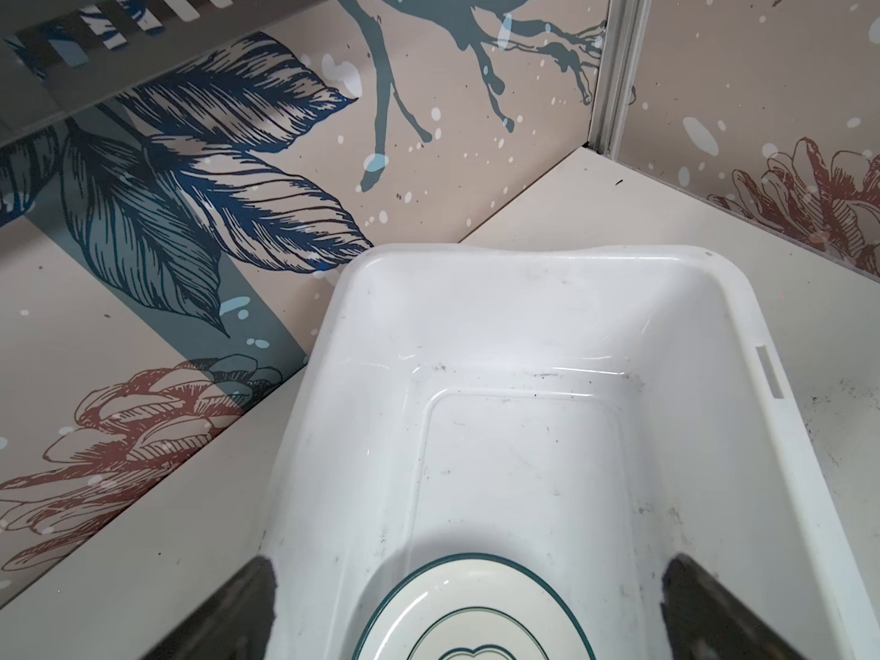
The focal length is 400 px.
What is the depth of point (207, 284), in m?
0.362
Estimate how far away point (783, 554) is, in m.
0.221
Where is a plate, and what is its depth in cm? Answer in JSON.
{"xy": [471, 639], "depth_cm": 30.2}
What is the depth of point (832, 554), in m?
0.202
